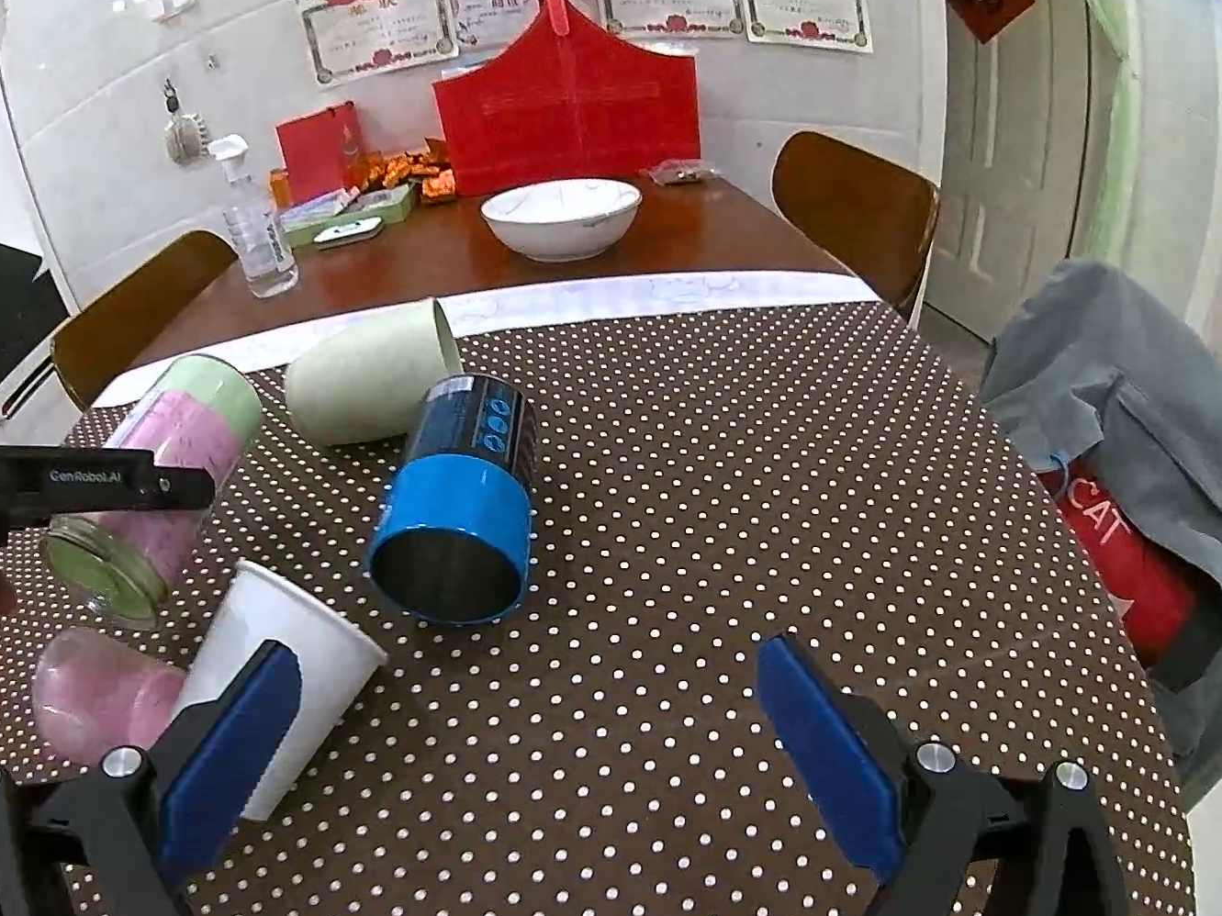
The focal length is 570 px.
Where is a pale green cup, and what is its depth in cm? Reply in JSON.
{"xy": [369, 384], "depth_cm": 31.9}
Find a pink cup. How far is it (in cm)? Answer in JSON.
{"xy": [103, 697], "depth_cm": 17.6}
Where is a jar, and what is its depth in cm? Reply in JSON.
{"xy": [191, 430], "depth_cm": 24.1}
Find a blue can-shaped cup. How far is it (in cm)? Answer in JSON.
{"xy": [456, 521], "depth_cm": 21.4}
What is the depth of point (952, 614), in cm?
20.5
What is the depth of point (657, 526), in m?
0.28
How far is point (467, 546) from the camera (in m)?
0.23
